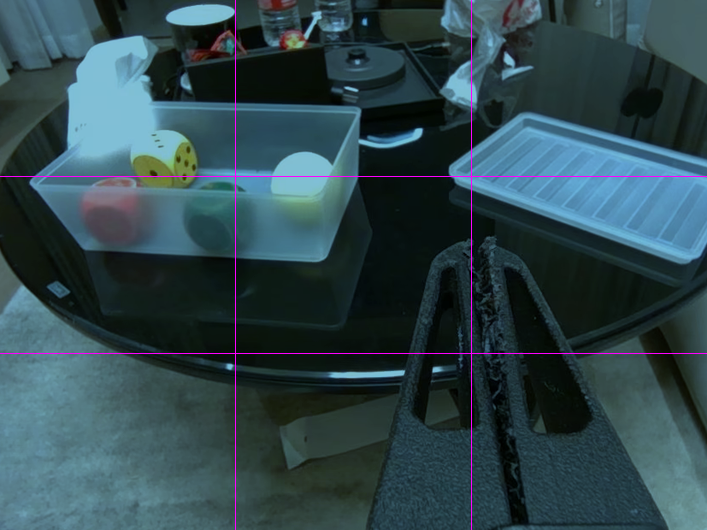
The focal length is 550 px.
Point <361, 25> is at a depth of 102.8 cm.
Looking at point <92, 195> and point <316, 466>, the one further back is point <316, 466>.
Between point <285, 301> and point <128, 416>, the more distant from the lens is point <128, 416>.
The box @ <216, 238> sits 50.9 cm from the camera.
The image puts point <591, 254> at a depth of 48.1 cm.
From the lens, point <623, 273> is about 45.6 cm away.
